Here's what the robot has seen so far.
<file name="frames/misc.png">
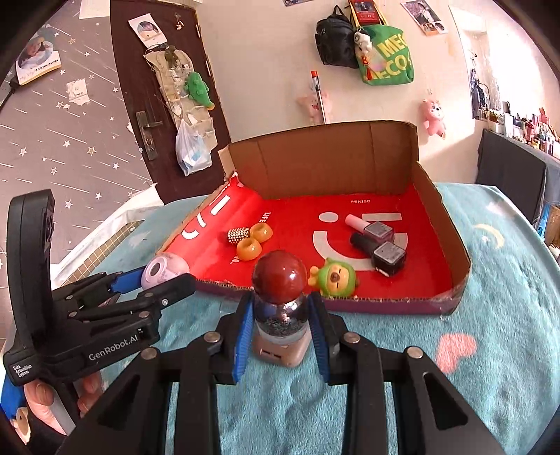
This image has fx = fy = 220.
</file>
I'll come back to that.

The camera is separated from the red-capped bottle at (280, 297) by 98 millimeters.
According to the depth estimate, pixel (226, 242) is 343 millimeters from the camera.
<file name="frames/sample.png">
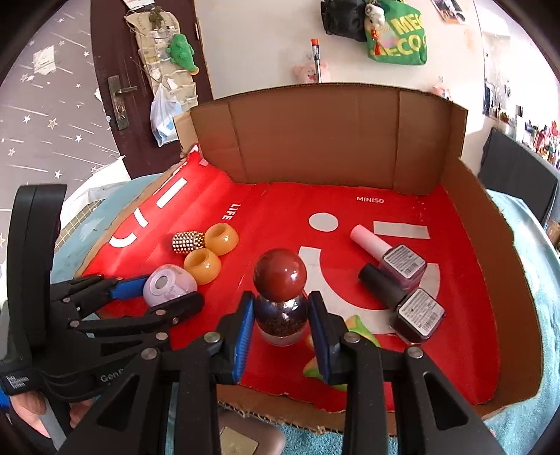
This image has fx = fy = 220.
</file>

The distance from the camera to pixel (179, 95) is 823 millimeters.
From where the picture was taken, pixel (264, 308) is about 105 millimeters away.
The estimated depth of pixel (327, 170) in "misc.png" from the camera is 372 millimeters.
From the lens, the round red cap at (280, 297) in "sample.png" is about 98 millimeters away.
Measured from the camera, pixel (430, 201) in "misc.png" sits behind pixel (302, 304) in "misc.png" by 117 millimeters.
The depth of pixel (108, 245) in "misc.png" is 605 millimeters.
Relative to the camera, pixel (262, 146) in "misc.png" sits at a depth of 383 millimeters.
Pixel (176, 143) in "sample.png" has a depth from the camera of 950 millimeters.
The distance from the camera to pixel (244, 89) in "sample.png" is 1076 millimeters.
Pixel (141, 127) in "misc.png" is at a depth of 735 millimeters.
